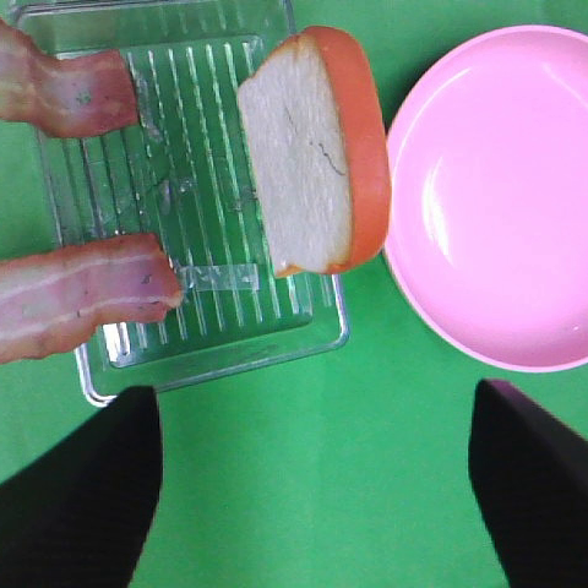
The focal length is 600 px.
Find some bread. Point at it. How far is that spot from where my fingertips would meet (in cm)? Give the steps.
Where the fingertips would meet: pixel (313, 425), depth ≈ 12.1 cm
Bread: pixel (309, 104), depth ≈ 24.9 cm
Ahead = object depth - fingertip depth = 24.9 - 12.1 = 12.8 cm
Right of the fingertips ≈ -0.2 cm
Down from the fingertips ≈ -9.8 cm
Straight-line distance = √(ahead² + right² + down²) = √(12.8² + (-0.2)² + (-9.8)²) = 16.1 cm
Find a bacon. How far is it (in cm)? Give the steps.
Location: (31, 306)
Edges: (46, 254), (64, 350)
Size in pixels = √((64 - 46)² + (350 - 254)²) = 98 px
True size ≈ 4.4 cm
Depth = focal length × true size / size in pixels = 600 × 4.4 / 98 = 26.9 cm
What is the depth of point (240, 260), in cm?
34.9
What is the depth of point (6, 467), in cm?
32.2
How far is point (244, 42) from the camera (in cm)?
34.8
